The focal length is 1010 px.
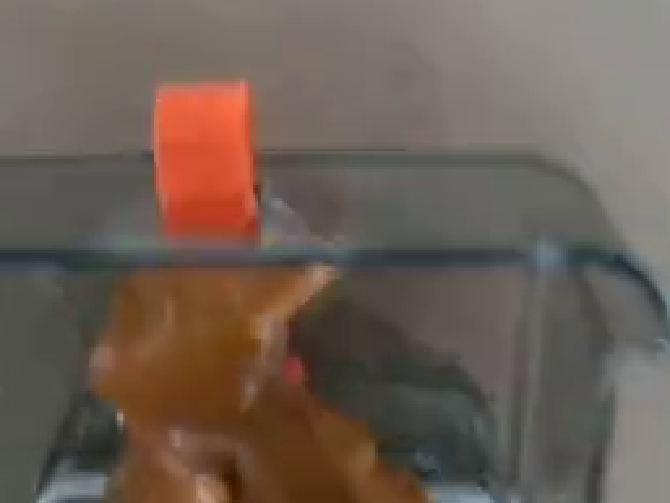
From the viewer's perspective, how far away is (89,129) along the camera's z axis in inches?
10.98

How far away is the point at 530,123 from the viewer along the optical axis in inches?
10.90

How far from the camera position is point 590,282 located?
297 mm

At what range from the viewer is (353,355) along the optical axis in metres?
0.312

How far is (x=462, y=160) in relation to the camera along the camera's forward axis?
0.925 ft

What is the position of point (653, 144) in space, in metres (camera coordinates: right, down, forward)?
(0.085, -0.029, 0.279)

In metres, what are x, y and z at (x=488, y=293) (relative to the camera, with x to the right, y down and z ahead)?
(0.044, 0.012, 0.301)

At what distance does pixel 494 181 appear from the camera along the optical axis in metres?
0.284

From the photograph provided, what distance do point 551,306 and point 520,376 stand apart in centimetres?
2.6

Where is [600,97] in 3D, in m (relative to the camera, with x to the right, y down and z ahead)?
(0.070, -0.041, 0.274)

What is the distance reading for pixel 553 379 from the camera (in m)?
0.314

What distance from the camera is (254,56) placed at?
0.883ft

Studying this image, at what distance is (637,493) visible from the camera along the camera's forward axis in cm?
33.4
